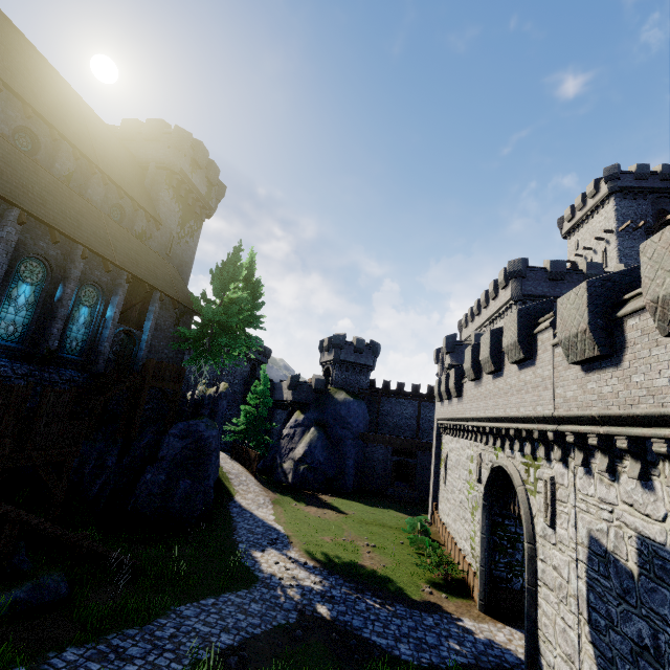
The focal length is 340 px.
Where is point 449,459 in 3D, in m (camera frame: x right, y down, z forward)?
(8.46, 9.16, 24.73)

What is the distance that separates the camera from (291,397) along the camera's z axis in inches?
1647

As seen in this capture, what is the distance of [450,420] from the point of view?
2378cm

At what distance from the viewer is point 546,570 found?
33.4ft

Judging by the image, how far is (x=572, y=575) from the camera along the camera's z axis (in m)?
8.95

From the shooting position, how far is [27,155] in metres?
15.2

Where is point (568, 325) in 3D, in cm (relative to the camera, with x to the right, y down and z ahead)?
(594, -25, 850)

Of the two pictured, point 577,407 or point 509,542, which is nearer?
point 577,407

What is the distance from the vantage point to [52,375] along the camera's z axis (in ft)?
49.9

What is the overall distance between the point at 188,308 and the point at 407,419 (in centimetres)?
3035

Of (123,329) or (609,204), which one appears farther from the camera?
(609,204)

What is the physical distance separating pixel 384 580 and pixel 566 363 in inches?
553

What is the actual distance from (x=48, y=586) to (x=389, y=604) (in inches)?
491

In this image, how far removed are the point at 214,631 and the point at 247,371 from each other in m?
46.0

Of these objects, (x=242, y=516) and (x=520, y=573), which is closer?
(x=520, y=573)

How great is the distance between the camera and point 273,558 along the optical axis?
17.3 metres

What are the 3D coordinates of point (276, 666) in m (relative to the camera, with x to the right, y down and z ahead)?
(-1.64, 9.36, 9.46)

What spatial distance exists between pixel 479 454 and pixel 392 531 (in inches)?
426

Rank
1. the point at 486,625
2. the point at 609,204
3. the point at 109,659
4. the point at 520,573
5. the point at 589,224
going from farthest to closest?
the point at 589,224, the point at 609,204, the point at 520,573, the point at 486,625, the point at 109,659

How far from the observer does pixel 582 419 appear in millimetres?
8445

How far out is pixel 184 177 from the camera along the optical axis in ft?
91.7

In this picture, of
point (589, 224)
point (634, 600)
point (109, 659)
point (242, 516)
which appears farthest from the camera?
point (589, 224)

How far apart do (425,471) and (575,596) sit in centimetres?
2795
